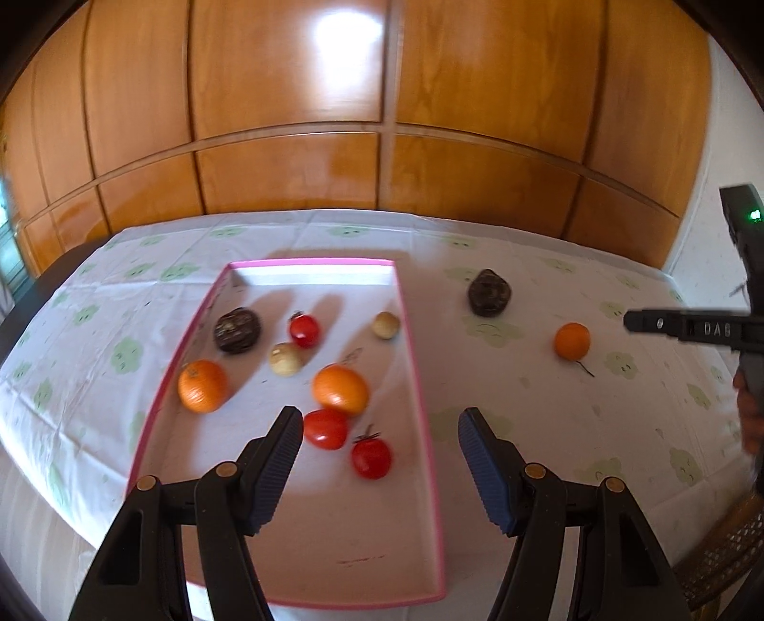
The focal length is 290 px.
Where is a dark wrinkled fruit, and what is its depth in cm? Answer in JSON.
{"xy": [489, 294], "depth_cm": 29.9}
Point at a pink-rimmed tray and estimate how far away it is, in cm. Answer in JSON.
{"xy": [351, 542], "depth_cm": 14.0}
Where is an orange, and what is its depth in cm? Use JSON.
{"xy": [203, 382], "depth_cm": 17.6}
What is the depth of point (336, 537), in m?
0.14
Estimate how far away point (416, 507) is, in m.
0.16
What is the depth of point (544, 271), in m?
0.40
